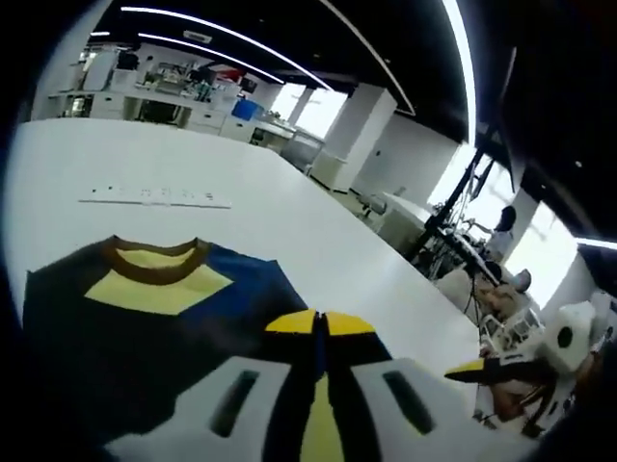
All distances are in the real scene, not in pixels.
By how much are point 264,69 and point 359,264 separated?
7258mm

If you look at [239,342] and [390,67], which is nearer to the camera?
[239,342]

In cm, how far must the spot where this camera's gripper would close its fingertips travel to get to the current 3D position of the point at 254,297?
11.4

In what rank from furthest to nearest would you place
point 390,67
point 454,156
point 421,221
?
point 454,156 > point 390,67 > point 421,221

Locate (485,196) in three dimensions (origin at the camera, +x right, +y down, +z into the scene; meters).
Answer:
(3.497, -0.646, 3.147)

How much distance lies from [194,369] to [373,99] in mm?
4603

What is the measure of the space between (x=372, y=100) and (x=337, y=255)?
14.147ft

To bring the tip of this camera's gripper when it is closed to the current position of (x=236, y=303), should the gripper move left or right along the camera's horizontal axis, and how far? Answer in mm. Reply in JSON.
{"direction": "left", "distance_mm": 83}

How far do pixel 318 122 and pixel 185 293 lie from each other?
5851 mm

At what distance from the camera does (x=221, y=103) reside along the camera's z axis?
70.50 inches

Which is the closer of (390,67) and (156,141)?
(156,141)

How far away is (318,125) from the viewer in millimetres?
5181

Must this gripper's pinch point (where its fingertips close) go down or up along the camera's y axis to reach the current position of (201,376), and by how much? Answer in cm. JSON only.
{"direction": "down", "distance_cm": 6.7}

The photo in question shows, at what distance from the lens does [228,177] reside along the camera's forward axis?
1.523 ft

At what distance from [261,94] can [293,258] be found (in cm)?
732.3

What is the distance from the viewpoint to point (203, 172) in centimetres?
41.7

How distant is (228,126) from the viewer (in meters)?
1.91

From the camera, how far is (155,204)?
24.7 cm

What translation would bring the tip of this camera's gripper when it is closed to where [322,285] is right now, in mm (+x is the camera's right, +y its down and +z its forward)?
(10, 37, 177)

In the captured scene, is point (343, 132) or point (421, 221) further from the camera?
point (343, 132)

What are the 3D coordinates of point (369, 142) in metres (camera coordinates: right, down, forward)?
(1.141, -1.865, 4.104)

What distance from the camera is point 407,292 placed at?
40.9 centimetres

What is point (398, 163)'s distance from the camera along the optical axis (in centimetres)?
440.8

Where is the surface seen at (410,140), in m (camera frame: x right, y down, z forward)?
(2.227, -2.115, 4.224)

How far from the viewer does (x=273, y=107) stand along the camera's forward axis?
5.80 m

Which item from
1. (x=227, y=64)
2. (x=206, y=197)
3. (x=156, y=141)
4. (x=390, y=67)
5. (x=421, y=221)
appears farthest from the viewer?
(x=227, y=64)

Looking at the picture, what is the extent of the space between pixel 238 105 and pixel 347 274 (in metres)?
2.47
